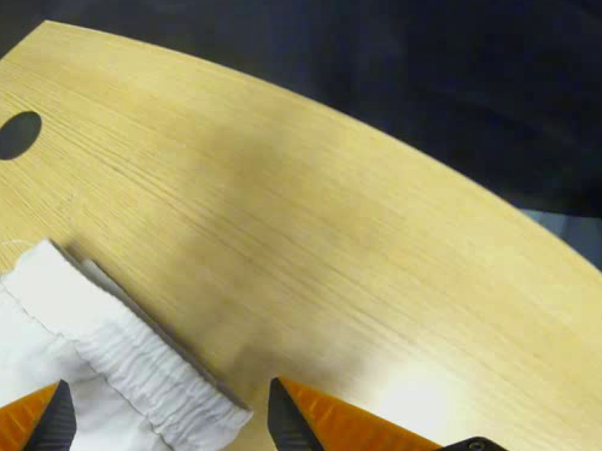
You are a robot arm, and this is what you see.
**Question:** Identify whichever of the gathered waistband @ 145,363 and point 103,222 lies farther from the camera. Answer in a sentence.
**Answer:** Point 103,222 is further away.

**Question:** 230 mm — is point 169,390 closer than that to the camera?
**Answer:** yes

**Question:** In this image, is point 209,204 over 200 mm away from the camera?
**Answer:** yes

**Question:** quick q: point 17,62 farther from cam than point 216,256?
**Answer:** yes

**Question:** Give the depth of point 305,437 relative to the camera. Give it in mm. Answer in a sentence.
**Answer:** Point 305,437 sits about 103 mm away.

